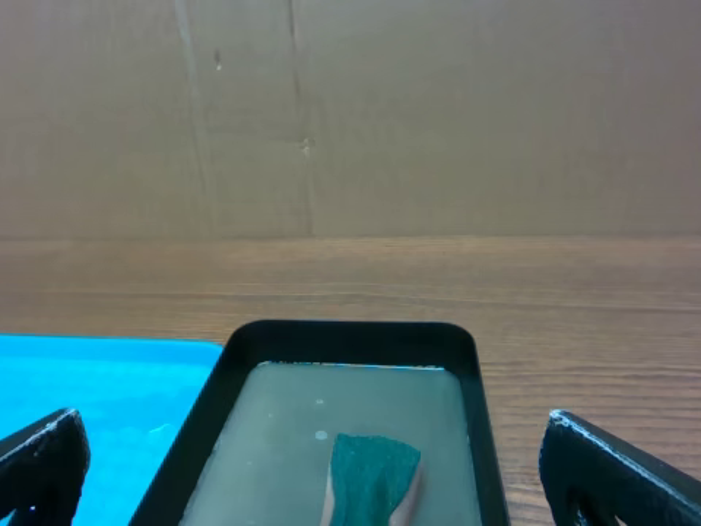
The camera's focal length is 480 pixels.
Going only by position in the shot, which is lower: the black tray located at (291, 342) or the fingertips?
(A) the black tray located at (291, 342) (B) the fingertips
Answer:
B
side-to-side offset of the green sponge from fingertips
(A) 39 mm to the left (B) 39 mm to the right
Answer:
B
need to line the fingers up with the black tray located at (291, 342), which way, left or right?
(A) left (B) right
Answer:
A
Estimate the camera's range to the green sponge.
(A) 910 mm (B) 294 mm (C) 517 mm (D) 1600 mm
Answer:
B
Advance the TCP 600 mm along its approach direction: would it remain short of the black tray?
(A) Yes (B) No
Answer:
B
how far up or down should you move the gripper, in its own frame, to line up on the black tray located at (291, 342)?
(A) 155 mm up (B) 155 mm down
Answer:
B
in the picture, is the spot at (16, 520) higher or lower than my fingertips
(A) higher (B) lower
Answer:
B
